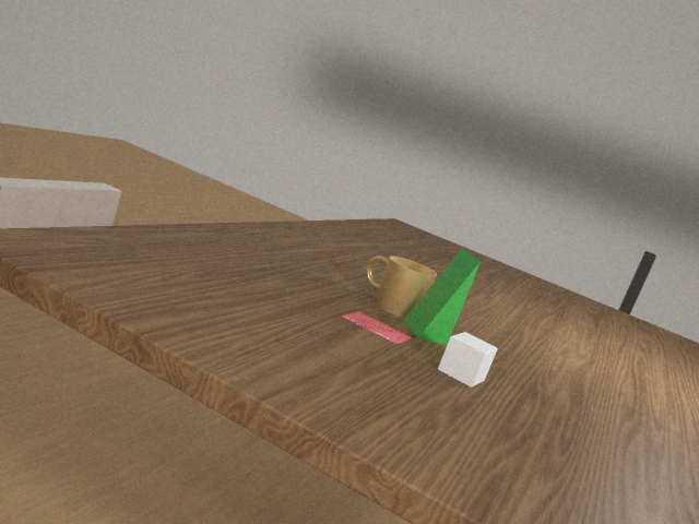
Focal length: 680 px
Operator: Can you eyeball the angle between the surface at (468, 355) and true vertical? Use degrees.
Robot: 0 deg
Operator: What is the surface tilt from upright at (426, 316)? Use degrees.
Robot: 20 deg
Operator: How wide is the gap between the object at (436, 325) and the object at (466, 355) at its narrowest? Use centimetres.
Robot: 7.2 centimetres
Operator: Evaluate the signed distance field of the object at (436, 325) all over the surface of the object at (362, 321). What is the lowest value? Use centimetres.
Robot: 1.5 centimetres
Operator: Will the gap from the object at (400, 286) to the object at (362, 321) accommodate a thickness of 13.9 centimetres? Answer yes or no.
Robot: no
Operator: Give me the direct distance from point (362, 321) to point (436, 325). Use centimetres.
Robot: 10.4 centimetres
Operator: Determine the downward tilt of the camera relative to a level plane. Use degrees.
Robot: 12 deg
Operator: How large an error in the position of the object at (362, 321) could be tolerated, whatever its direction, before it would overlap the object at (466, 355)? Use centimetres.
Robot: 6.7 centimetres
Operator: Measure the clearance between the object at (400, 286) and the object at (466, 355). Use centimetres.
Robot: 14.9 centimetres
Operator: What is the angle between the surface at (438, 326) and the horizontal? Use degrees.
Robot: 90 deg
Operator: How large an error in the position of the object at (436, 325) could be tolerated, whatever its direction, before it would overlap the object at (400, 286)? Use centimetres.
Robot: 1.1 centimetres
